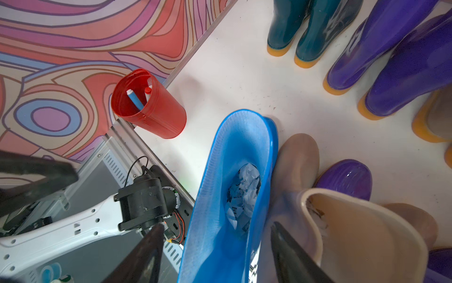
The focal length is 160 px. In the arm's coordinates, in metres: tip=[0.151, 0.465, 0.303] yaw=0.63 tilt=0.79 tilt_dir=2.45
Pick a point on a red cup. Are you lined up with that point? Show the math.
Red cup: pixel (149, 110)
Where the gripper would land if it went straight down: (248, 204)
Gap right in the picture ≈ -0.182 m
Gap up in the picture ≈ 0.168 m
Picture right, in the arm's axes = (cos(yaw), sin(yaw)) = (cos(0.63), sin(0.63)) = (0.808, 0.589)
Picture up, in the arm's axes = (-sin(yaw), cos(yaw)) = (-0.589, 0.808)
Move = gap right × picture right + gap up × picture up = -0.182 × (0.808, 0.589) + 0.168 × (-0.589, 0.808) = (-0.246, 0.029) m
Target = tip + move = (0.151, 0.465) + (-0.246, 0.029) = (-0.095, 0.494) m
Length of the move = √((-0.246)² + 0.029²) = 0.248 m
Lined up (within 0.02 m)? 0.248 ≥ 0.02, so no
